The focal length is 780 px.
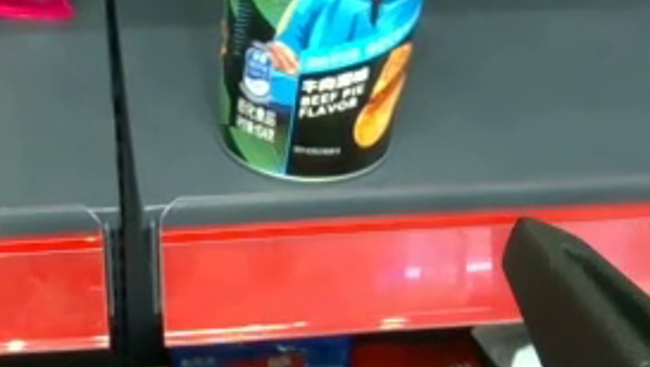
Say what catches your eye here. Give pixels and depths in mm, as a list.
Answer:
- dark patterned can (332,1): 245 mm

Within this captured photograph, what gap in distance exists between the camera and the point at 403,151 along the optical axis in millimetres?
305

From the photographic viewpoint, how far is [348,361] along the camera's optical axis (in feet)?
2.335

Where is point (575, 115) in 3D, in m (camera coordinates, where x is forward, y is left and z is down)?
(0.341, -0.096, -0.025)

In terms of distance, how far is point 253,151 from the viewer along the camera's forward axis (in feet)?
0.919

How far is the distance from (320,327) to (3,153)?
0.131 m

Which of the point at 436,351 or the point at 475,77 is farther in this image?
the point at 436,351

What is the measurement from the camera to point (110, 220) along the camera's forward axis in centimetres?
25.3

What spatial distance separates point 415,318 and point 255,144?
82mm

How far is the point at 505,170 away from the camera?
30.1 cm

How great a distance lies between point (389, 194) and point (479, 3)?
182 millimetres

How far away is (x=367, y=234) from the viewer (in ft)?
0.882

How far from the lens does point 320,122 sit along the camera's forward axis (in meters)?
0.267

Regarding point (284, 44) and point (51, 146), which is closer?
point (284, 44)

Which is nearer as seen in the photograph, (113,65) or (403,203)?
(403,203)

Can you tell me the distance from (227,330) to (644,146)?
0.174 meters

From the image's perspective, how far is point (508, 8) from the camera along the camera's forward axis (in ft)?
1.393

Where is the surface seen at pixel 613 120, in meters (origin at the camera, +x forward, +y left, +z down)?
(0.340, -0.110, -0.023)
